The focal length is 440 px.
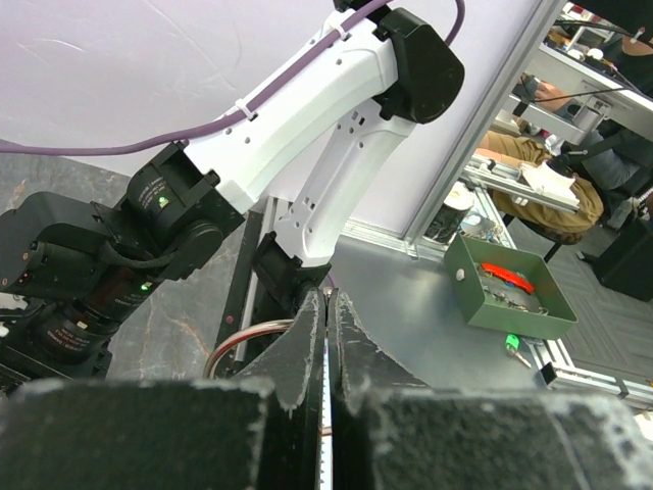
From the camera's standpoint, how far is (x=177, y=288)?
0.61m

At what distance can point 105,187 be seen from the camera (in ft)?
2.34

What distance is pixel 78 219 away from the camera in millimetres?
293

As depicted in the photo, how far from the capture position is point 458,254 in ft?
2.78

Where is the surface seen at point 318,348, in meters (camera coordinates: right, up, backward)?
(-0.002, -0.023, -0.096)

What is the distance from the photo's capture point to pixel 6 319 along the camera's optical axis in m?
0.33

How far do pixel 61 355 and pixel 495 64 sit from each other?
697mm

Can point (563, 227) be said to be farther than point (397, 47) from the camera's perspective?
Yes

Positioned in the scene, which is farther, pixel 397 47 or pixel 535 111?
pixel 535 111

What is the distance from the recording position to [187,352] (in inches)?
21.25

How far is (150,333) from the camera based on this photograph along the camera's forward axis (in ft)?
1.77

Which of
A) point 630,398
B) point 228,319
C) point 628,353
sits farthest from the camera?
point 628,353

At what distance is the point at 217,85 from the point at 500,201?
3.577 ft

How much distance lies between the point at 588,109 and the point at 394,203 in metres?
0.39

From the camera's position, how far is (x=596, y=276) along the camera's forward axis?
2953 millimetres

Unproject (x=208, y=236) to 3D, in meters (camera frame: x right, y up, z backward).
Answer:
(-0.090, 0.007, -0.339)

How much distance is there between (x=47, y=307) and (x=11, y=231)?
0.09 meters

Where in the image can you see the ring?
(239, 342)
